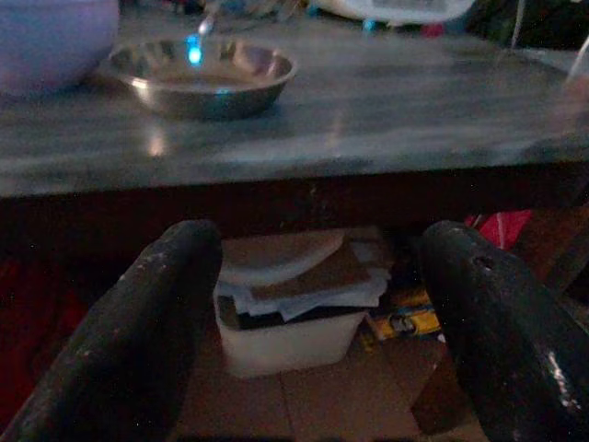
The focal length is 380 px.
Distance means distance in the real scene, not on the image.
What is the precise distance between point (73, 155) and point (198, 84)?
0.436 feet

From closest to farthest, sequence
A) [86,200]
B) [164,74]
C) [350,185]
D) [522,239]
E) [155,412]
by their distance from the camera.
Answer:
[155,412] < [86,200] < [350,185] < [164,74] < [522,239]

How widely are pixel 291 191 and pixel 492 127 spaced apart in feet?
0.601

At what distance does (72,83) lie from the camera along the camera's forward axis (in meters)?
0.273

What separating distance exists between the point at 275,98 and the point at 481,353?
244 millimetres

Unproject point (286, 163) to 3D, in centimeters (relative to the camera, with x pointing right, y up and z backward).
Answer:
(-0.8, 3.7, -23.3)

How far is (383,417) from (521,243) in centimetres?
51.8

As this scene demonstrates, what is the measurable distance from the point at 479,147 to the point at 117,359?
0.276m

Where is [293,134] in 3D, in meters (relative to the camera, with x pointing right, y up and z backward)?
(-0.004, 0.060, -0.258)

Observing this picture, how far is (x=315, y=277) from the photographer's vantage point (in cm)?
72.9

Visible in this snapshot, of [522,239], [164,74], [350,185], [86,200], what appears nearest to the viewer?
[86,200]

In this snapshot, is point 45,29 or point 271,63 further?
point 271,63

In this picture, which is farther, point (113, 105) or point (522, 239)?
point (522, 239)

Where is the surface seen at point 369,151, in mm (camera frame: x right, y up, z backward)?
(47, 47, -249)

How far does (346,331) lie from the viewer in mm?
793

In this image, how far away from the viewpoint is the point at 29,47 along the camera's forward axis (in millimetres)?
234

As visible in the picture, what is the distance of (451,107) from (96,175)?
0.960ft

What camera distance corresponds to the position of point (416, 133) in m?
0.279

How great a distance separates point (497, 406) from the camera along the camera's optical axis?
6.6 cm

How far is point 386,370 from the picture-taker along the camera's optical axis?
88.0cm

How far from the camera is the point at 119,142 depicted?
23.0 centimetres

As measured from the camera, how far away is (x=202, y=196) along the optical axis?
231 mm

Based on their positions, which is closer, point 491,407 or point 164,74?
point 491,407
